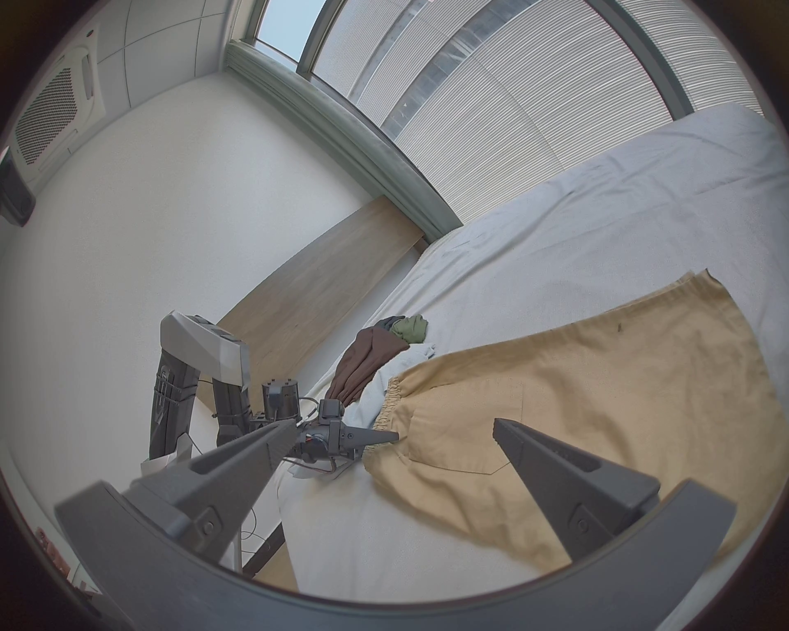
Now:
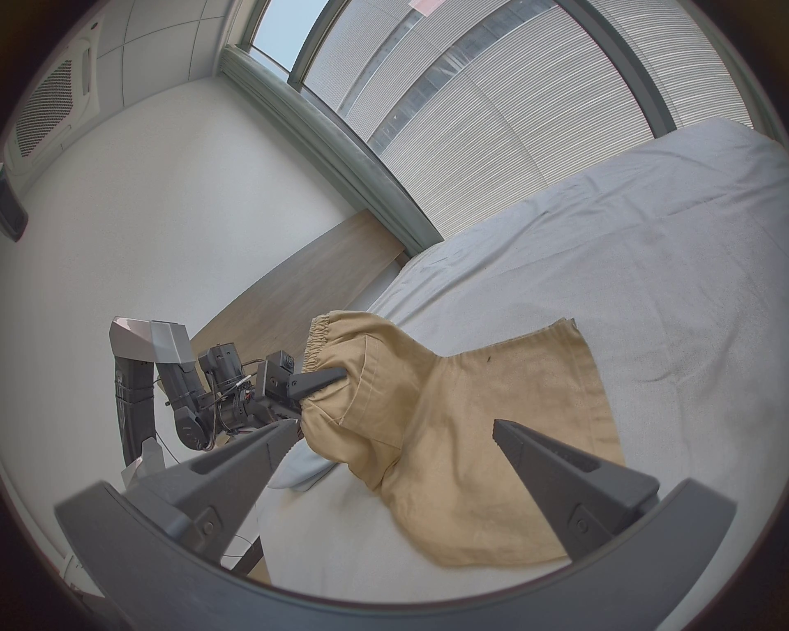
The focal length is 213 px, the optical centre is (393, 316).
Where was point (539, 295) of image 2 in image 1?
[574, 272]
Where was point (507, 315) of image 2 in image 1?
[543, 293]
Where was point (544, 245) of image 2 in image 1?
[574, 224]
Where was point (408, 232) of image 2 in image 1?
[427, 217]
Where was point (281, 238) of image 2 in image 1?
[298, 226]
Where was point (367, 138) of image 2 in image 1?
[380, 124]
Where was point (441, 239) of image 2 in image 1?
[461, 224]
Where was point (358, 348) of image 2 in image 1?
moved
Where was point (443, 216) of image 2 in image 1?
[462, 200]
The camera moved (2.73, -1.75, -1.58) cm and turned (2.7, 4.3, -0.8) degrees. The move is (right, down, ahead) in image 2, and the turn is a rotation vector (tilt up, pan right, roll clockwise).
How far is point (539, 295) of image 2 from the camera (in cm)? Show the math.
Match in image 1: (574, 272)
Lens distortion: too large to triangulate
Estimated depth ≈ 32.2 cm
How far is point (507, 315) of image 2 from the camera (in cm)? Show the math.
Match in image 1: (543, 293)
Lens distortion: too large to triangulate
Estimated depth ≈ 34.8 cm
